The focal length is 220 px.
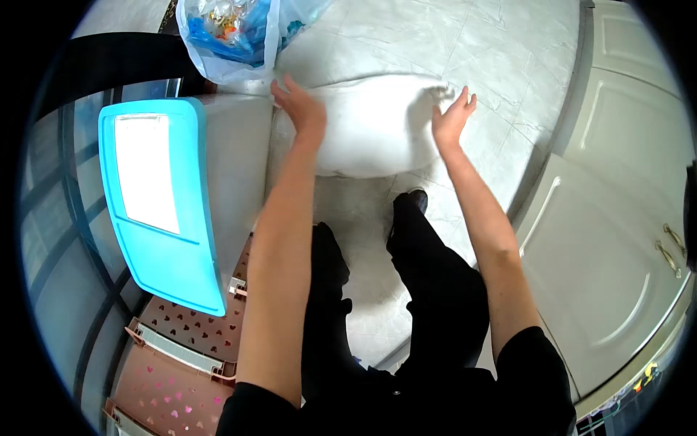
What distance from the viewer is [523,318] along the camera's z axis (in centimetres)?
20.4

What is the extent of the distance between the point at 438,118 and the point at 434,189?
1.034 ft

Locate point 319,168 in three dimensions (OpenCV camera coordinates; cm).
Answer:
(-11.7, -12.9, 59.4)

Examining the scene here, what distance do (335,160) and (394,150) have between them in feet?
0.54

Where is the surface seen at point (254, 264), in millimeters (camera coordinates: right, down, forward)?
(-127, 57, 236)

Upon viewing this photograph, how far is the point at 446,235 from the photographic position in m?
0.78

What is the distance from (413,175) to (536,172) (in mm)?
558

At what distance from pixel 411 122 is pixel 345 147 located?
0.617 ft

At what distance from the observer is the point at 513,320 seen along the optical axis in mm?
211

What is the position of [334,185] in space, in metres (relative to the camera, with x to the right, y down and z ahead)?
(-0.086, -0.091, 0.663)

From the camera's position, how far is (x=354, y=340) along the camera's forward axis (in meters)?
1.14

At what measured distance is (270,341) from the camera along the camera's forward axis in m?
0.18

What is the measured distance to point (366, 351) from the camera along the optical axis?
48.04 inches

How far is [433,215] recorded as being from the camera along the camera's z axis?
2.411 feet

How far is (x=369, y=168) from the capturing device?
2.003ft

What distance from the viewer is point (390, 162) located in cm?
60.5
